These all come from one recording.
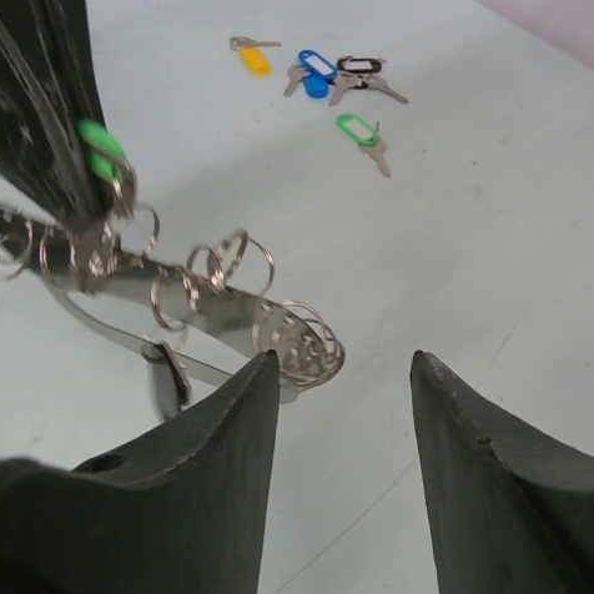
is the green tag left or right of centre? left
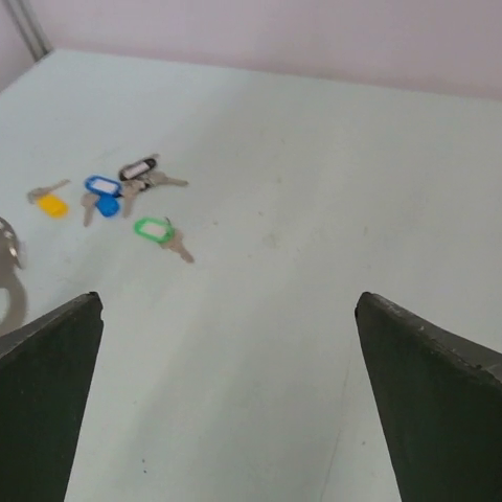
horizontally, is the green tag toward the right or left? left
